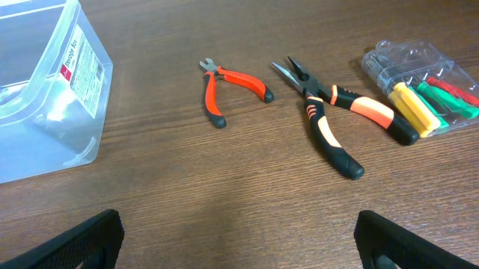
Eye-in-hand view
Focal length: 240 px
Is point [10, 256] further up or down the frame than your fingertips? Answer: Down
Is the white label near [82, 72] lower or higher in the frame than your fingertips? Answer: Higher
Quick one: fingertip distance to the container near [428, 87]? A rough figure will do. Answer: 248 millimetres
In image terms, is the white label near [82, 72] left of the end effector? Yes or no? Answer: Yes
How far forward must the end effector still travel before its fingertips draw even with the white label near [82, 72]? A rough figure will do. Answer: 181 millimetres
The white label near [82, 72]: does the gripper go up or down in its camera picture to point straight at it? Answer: Up
